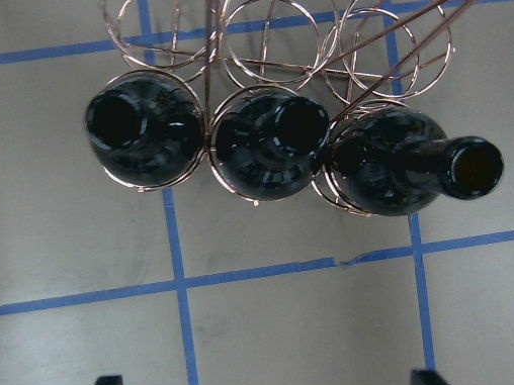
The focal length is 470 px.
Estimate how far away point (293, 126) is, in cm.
20.5
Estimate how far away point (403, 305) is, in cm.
46.8
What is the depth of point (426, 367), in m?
0.471
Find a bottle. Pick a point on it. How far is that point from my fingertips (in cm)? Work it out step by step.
Where the fingertips would meet: at (264, 382), depth ≈ 16.0 cm
Bottle: at (392, 160), depth ≈ 27.8 cm
Ahead = object depth - fingertip depth = 27.8 - 16.0 = 11.8 cm
Right of the fingertips ≈ 8.4 cm
Down from the fingertips ≈ -8.8 cm
Distance = sqrt(ahead^2 + right^2 + down^2) = sqrt(11.8^2 + 8.4^2 + (-8.8)^2) = 16.9 cm
